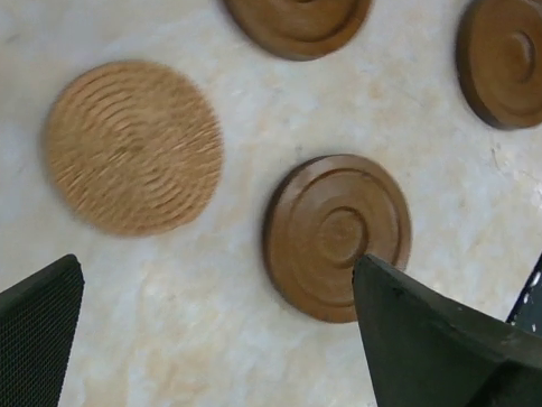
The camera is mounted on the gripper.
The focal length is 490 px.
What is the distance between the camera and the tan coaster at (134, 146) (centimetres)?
26.1
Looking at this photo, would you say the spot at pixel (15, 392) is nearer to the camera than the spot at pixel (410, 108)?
yes
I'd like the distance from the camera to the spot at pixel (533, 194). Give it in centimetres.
41.6
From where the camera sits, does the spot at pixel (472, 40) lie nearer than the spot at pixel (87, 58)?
no
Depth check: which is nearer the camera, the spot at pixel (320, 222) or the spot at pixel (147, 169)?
spot at pixel (147, 169)
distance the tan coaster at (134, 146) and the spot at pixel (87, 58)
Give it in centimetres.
5.3
